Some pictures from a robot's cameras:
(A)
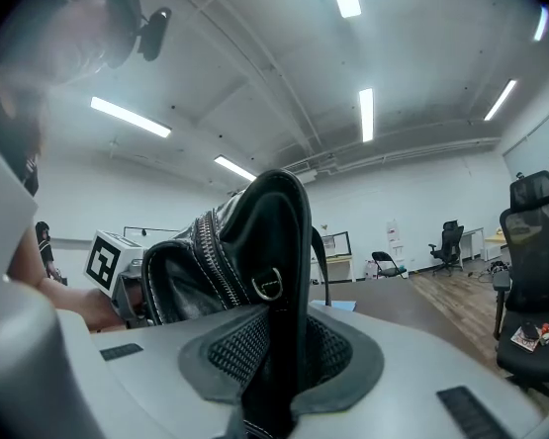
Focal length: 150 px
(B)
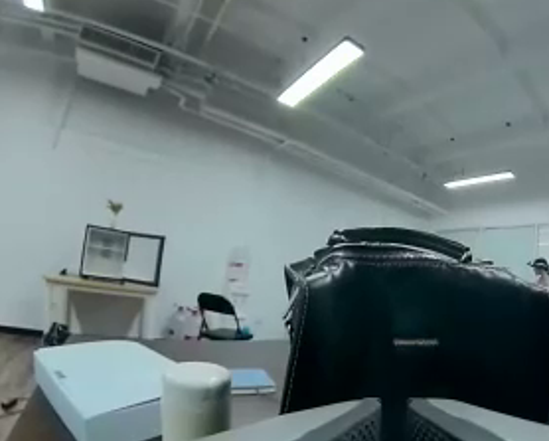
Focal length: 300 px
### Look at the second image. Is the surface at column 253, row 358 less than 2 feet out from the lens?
no

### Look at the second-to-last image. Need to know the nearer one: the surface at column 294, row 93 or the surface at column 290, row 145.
It looks like the surface at column 294, row 93 is nearer.

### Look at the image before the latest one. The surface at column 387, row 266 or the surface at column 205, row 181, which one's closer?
The surface at column 387, row 266 sits closer.

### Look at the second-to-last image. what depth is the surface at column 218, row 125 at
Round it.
Depth: 9 feet.

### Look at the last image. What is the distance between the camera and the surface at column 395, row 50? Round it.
That's 11 feet.

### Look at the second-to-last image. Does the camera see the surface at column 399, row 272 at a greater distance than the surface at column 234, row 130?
no

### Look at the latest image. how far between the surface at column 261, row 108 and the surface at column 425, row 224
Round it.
roughly 13 feet

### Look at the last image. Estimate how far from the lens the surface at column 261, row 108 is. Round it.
The surface at column 261, row 108 sits about 14 feet away.

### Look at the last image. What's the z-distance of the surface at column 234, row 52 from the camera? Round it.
I'd say 13 feet.

